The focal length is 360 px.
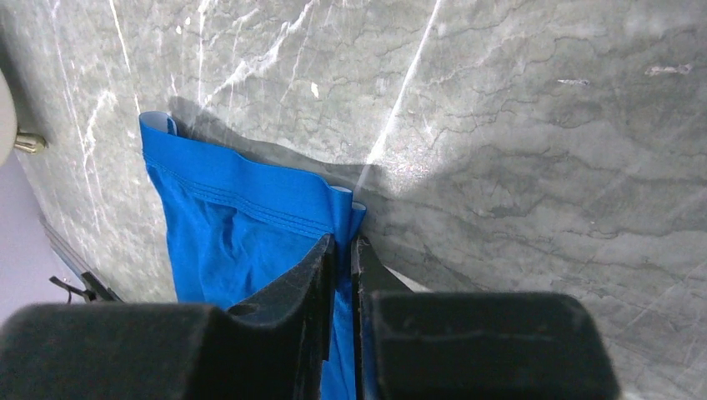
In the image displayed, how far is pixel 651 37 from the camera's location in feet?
0.246

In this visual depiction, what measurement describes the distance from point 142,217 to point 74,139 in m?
0.128

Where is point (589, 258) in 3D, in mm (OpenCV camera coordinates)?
(63, 17, 99)

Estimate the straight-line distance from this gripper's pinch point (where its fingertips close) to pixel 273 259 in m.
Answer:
0.055

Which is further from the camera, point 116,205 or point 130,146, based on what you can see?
point 116,205

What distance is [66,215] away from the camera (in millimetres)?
515

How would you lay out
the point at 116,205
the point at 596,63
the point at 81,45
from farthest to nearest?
1. the point at 116,205
2. the point at 81,45
3. the point at 596,63

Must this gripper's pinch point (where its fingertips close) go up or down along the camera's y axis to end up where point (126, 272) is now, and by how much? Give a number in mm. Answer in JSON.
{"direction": "down", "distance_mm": 68}

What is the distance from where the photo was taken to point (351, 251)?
0.464 ft

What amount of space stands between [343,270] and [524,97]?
0.304ft

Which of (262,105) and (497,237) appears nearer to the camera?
(497,237)

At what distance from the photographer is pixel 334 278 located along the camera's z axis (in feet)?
0.455

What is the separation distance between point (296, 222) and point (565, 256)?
0.106 metres

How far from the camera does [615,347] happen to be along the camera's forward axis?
103 millimetres

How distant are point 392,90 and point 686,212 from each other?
83 mm

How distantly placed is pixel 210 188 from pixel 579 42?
6.89 inches

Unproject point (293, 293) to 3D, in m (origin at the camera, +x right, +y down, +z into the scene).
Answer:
(-0.016, 0.023, 0.087)

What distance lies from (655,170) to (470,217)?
49mm

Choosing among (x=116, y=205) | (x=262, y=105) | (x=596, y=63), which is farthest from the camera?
(x=116, y=205)

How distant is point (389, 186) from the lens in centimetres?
13.2

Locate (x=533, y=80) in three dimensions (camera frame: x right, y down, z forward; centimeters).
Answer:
(4.4, -3.0, 9.1)

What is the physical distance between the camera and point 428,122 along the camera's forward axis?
113 millimetres

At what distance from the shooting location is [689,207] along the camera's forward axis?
0.267 feet

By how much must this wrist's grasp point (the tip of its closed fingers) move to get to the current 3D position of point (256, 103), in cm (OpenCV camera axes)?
(-4.1, -6.1, 1.3)

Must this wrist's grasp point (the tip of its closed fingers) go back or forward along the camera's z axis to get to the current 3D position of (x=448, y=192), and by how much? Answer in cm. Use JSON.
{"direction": "back", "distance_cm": 3.1}

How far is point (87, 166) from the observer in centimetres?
35.9

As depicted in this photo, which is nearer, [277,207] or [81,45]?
[277,207]
